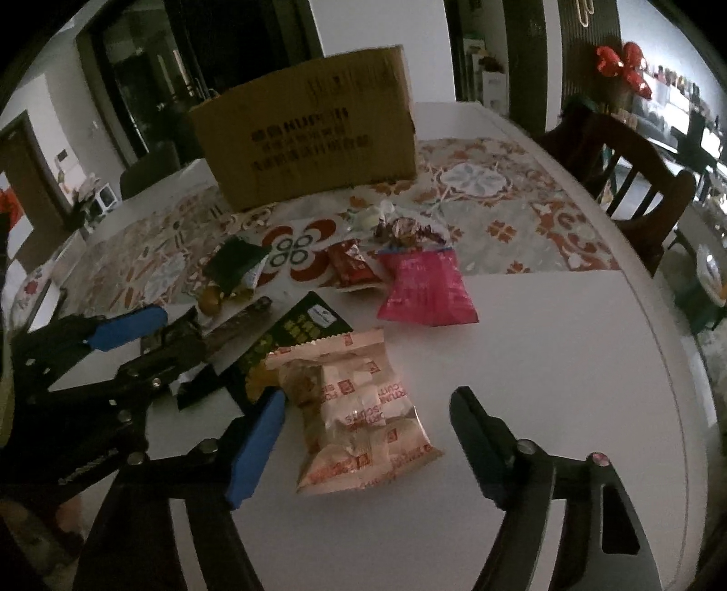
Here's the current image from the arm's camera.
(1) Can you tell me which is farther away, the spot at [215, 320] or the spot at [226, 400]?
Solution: The spot at [215, 320]
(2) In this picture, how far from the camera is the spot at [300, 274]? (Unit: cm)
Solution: 21.6 cm
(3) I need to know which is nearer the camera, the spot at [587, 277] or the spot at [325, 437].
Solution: The spot at [325, 437]
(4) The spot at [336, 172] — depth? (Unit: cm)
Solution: 27.2 cm
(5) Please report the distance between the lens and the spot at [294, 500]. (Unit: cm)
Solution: 11.9 cm
